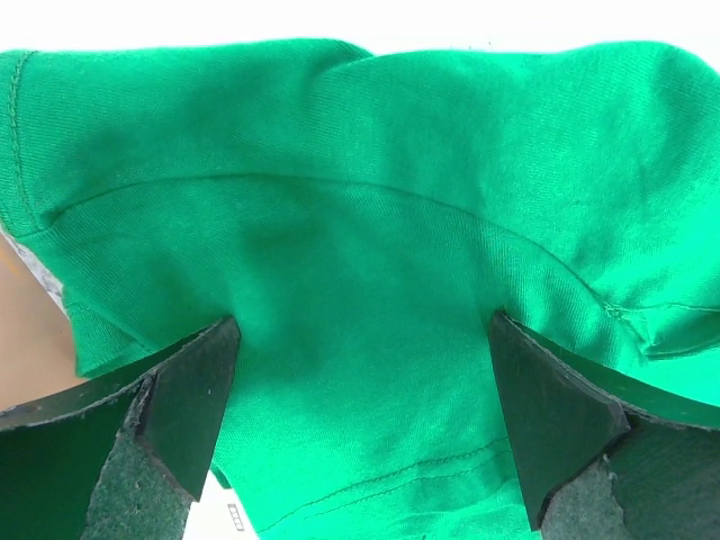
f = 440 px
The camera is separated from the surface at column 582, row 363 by 9.9 cm.
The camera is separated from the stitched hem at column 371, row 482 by 17.4 cm.
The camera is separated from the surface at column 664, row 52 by 11.2 cm.
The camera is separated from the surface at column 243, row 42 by 11.0 cm.
